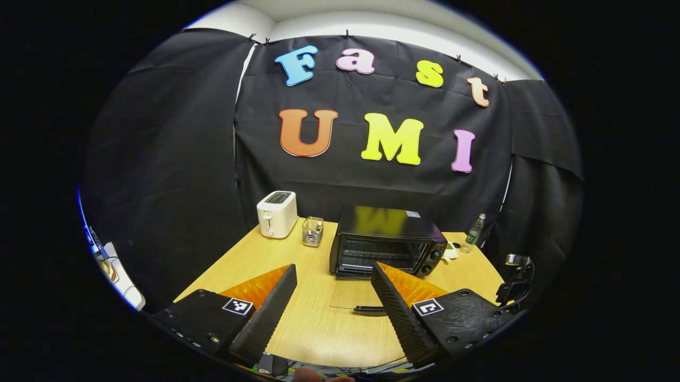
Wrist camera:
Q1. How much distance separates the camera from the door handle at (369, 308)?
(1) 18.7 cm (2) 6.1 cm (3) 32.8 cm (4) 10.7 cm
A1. (3)

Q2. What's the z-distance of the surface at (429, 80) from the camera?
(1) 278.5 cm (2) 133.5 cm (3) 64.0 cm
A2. (3)

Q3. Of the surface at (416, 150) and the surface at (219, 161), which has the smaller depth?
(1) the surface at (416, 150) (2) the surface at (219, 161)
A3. (2)

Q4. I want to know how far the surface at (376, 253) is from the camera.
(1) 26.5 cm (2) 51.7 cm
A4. (2)

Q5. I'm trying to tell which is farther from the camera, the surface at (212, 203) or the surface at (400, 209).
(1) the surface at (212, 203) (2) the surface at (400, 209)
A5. (2)

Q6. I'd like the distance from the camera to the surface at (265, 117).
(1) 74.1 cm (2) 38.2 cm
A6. (1)

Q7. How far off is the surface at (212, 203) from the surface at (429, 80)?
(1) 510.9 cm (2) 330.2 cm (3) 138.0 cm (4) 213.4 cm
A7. (3)

